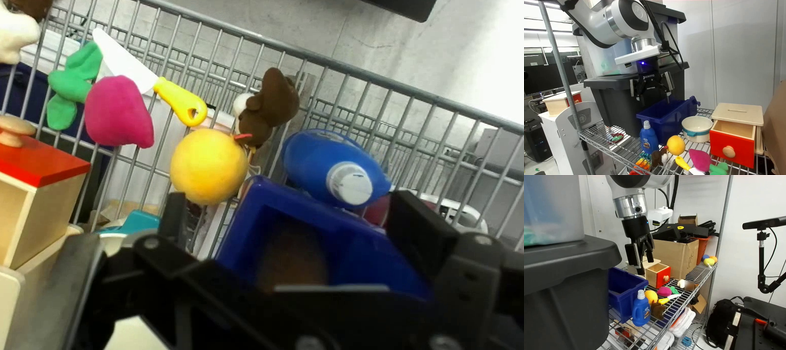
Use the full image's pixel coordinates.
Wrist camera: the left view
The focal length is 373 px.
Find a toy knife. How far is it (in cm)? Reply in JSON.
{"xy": [179, 102], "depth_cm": 33.5}
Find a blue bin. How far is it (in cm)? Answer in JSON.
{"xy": [287, 194], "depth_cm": 21.9}
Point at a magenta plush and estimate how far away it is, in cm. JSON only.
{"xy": [117, 110], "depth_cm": 31.4}
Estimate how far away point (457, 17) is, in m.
0.981
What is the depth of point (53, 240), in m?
0.349
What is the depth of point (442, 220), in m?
0.130
